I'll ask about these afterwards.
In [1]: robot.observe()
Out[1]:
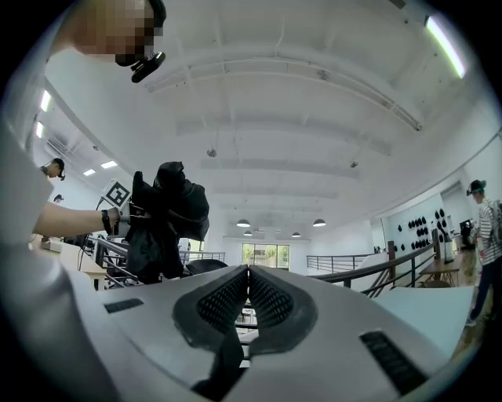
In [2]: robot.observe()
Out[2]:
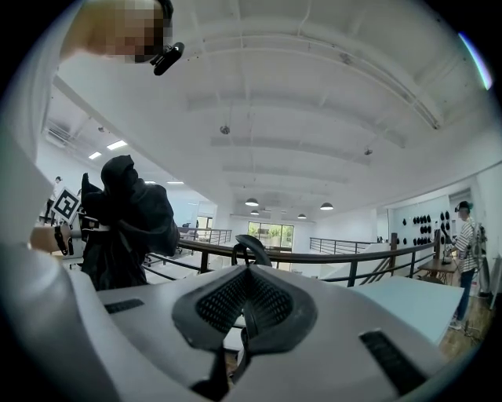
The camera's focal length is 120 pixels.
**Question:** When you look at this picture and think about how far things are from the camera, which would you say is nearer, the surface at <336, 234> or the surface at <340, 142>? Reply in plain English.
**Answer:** It looks like the surface at <340, 142> is nearer.

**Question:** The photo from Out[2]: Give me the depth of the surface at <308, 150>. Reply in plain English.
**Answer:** Its depth is about 315 centimetres.

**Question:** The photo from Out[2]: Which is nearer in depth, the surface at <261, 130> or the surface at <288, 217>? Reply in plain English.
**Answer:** That would be the surface at <261, 130>.

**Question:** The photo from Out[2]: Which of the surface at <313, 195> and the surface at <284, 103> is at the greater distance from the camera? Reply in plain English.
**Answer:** The farther one is the surface at <313, 195>.

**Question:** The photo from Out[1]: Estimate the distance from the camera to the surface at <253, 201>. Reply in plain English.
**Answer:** 525 centimetres from the camera.

